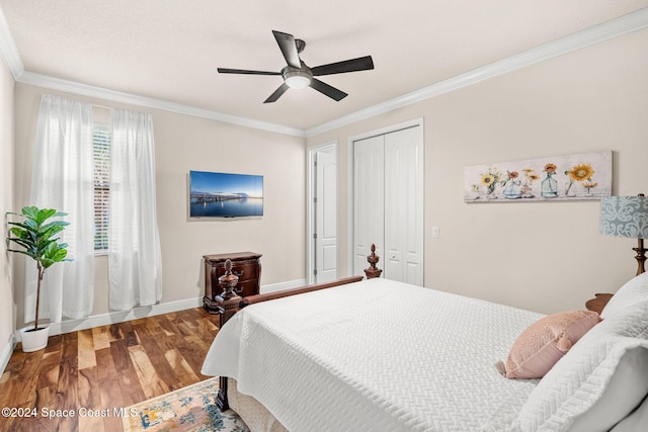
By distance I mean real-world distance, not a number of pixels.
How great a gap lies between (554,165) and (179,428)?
10.8 feet

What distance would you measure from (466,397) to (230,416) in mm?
1581

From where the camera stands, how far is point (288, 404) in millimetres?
1362

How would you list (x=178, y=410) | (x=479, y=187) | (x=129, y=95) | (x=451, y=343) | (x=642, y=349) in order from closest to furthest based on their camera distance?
(x=642, y=349)
(x=451, y=343)
(x=178, y=410)
(x=479, y=187)
(x=129, y=95)

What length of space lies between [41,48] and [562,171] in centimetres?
437

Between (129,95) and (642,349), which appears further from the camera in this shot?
(129,95)

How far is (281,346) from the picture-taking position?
4.93ft

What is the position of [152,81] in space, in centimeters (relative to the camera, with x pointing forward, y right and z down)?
(321, -177, -139)

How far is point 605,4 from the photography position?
2.06m

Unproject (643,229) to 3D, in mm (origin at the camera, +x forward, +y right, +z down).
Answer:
(1692, 1735, 71)

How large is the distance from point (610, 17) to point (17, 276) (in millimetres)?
5461

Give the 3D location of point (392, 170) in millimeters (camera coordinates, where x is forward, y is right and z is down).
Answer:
(3912, 858, -572)

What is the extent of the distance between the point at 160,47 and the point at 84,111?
1.48 meters

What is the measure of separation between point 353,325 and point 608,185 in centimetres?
217

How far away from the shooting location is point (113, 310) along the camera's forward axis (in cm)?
354

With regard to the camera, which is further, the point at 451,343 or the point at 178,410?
the point at 178,410

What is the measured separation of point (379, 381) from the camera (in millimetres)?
1142

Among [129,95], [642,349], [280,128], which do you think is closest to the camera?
[642,349]

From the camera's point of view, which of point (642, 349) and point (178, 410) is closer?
point (642, 349)

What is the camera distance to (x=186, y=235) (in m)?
4.08

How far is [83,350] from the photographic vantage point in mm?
2887

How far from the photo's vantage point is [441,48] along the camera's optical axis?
2.59 metres

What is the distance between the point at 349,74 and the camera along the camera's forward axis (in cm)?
306
